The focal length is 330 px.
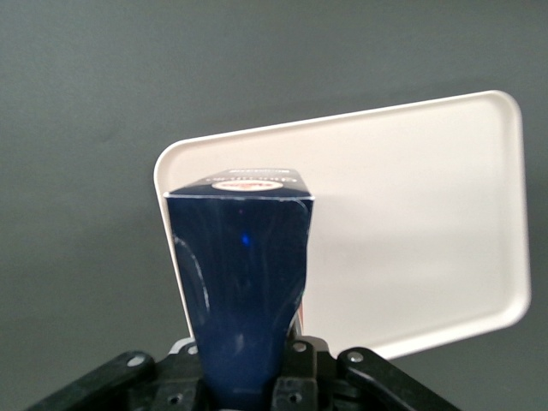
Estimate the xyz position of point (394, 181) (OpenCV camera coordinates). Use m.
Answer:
(0.123, -0.030, 0.346)

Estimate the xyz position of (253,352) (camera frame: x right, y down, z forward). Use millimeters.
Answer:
(-7, 42, 98)

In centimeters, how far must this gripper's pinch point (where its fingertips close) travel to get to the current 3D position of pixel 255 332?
6.8

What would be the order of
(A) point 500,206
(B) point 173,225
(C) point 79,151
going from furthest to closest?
(A) point 500,206 → (C) point 79,151 → (B) point 173,225

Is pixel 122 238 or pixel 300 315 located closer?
pixel 122 238

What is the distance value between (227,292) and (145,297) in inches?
10.35

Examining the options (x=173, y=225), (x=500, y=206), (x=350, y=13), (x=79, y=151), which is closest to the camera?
(x=173, y=225)

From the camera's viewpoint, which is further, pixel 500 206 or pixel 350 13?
pixel 500 206

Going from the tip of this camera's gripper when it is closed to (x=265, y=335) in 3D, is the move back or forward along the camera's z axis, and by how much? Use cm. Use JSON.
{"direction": "back", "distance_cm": 6.5}

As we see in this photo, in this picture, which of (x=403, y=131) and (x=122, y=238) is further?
(x=403, y=131)

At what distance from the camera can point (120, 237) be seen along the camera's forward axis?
313 millimetres

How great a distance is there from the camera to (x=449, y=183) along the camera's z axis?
0.36m

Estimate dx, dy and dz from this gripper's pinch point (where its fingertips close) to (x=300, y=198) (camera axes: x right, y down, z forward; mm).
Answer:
(24, -58, 6)

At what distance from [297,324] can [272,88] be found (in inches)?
9.44

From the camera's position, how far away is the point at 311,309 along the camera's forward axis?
0.35 meters

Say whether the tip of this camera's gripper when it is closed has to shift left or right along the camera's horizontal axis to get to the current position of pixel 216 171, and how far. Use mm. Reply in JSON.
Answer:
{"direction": "left", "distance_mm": 46}

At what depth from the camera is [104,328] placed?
1.056ft

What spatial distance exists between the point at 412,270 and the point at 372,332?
82 mm

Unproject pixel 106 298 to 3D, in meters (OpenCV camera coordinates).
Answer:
(-0.164, 0.085, 0.319)

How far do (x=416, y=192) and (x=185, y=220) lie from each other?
0.31m

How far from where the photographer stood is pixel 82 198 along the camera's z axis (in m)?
0.30

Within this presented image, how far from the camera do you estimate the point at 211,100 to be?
1.020 ft

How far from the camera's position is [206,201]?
0.09m

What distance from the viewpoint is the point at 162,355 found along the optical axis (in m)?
0.33

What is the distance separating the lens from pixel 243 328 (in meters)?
0.10

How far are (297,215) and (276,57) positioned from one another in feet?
0.88

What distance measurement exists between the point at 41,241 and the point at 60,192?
0.05 meters
